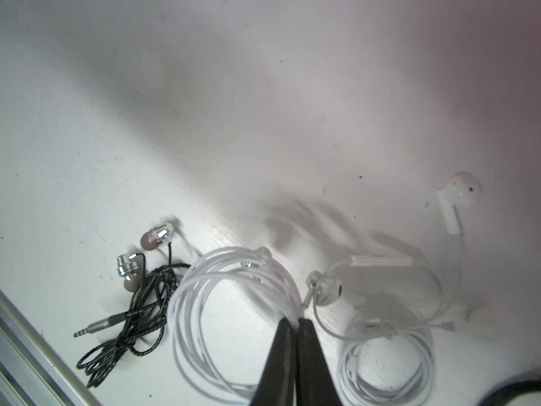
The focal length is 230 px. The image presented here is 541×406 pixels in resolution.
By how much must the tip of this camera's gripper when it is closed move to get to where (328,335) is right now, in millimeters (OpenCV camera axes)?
(25, 23, 38)

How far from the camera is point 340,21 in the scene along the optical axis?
0.124 meters

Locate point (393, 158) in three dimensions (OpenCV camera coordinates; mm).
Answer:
(68, -23, 119)

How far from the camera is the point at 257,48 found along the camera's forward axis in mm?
138

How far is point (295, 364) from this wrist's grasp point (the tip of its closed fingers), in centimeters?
2.0

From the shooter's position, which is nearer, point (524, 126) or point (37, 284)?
point (524, 126)

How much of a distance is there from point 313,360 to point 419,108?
12.2 cm

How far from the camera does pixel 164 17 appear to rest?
0.155 m

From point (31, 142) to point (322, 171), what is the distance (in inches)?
8.78

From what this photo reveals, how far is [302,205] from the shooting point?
0.134m

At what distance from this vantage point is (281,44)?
0.440ft

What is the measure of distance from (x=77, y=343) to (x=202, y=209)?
0.143m

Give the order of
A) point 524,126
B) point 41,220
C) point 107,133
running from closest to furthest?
1. point 524,126
2. point 107,133
3. point 41,220

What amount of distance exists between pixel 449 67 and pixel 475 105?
2.3 cm

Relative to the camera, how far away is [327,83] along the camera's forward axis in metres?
0.128

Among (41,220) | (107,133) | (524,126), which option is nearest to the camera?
(524,126)

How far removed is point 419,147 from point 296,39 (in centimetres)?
9.1

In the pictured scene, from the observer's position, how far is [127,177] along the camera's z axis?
16.8 centimetres

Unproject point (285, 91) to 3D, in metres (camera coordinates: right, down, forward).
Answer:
(0.009, -0.062, 0.135)

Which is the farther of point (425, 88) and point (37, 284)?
point (37, 284)

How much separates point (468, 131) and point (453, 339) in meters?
0.103

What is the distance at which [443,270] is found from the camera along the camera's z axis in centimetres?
11.4

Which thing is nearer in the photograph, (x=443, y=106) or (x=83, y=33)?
(x=443, y=106)

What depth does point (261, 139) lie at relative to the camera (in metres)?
0.140

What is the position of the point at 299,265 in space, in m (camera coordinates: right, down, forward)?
(0.018, 0.035, 0.136)

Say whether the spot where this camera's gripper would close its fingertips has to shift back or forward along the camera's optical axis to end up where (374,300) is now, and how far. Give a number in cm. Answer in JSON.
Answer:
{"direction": "forward", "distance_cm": 2.9}

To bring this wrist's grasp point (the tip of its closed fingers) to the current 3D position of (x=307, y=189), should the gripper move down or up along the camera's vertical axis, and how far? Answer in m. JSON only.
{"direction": "up", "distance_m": 0.058}
